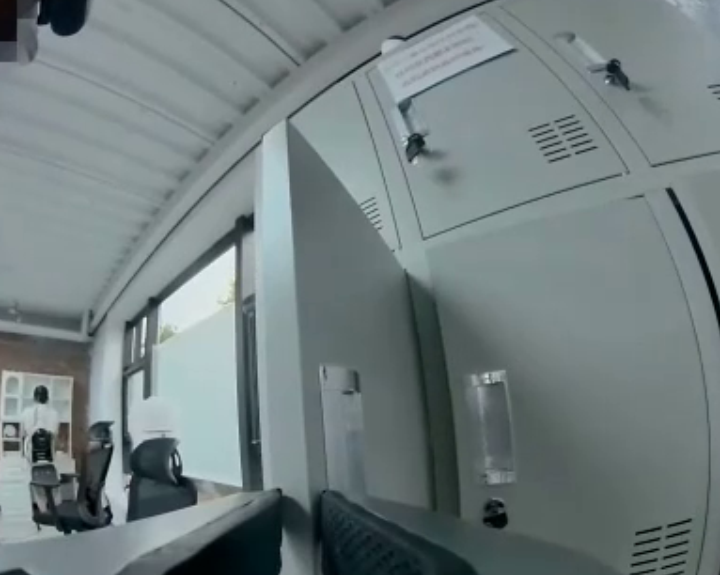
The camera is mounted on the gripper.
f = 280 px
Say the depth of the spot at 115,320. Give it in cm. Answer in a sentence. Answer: The spot at 115,320 sits 283.0 centimetres from the camera.
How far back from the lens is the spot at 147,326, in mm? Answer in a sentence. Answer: The spot at 147,326 sits 2538 millimetres from the camera.
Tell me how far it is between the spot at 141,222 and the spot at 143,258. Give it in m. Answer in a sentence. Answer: distance from the spot at 141,222 to the spot at 143,258 is roughly 0.334 metres
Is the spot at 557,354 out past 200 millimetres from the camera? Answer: yes
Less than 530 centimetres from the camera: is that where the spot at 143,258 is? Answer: yes
